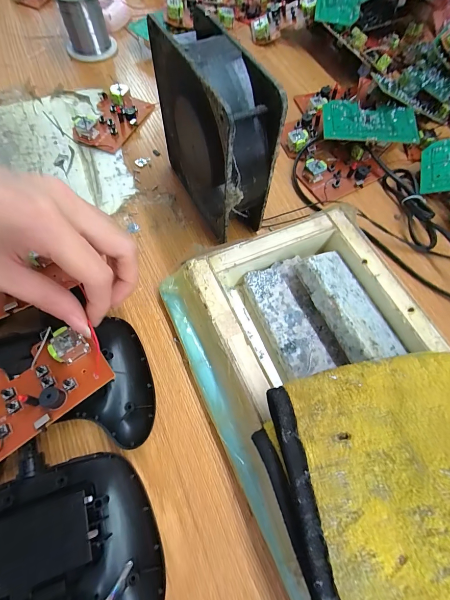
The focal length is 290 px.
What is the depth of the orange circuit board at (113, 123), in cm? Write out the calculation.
Edges: (126, 85), (76, 142)
Physical span ≈ 8.2 cm
Span in the image = sqrt((126 - 76)^2 + (142 - 85)^2) = 76 px
Distance = focal length * physical span / span in the image = 290 * 8.2 / 76 = 31.3 cm
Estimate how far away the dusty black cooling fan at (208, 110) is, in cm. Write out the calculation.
Edges: (201, 5), (236, 217)
Physical span ≈ 17.0 cm
Span in the image = sqrt((236 - 201)^2 + (217 - 5)^2) = 215 px
Distance = focal length * physical span / span in the image = 290 * 17.0 / 215 = 22.9 cm
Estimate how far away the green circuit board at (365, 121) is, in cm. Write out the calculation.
Edges: (322, 120), (417, 125)
Physical span ≈ 9.6 cm
Span in the image = sqrt((417 - 322)^2 + (125 - 120)^2) = 95 px
Distance = focal length * physical span / span in the image = 290 * 9.6 / 95 = 29.3 cm
